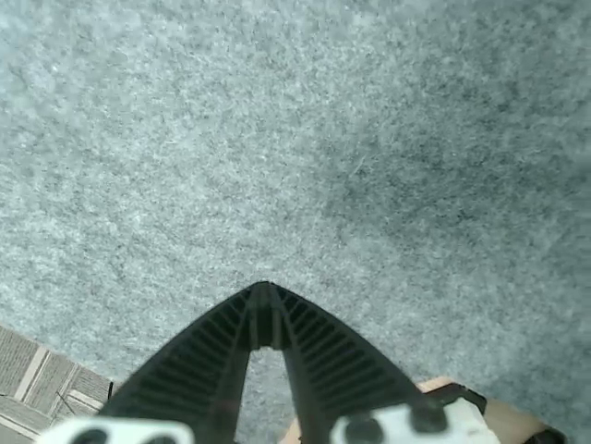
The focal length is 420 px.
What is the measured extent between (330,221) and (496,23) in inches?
3.60

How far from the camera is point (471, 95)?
15.2 cm

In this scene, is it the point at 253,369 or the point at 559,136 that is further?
the point at 253,369

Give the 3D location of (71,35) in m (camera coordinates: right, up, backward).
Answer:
(-0.080, 0.068, -0.151)

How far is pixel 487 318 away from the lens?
180 mm

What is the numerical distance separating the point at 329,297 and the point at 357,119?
0.249 ft

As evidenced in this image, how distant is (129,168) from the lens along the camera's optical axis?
0.17m

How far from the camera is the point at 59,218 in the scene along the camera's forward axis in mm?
175

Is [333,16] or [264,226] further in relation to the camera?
[264,226]

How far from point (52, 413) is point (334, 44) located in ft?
4.11

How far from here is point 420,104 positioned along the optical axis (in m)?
0.15

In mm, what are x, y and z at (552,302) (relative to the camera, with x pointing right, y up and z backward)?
(110, -34, -177)

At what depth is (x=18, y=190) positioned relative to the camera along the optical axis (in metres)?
0.17

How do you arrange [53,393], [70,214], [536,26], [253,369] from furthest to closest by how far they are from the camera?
[53,393] > [253,369] > [70,214] > [536,26]

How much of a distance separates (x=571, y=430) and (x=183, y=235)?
0.20m

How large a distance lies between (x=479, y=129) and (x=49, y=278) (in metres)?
0.19

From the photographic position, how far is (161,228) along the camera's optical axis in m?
0.17

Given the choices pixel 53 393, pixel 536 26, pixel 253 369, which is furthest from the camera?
pixel 53 393

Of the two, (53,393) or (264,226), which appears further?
(53,393)

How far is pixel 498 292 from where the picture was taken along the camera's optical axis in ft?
0.58

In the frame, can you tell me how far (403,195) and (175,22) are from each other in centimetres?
10.6

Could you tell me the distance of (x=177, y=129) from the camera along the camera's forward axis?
0.527 feet

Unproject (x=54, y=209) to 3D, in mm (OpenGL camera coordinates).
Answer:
(-99, 6, -173)
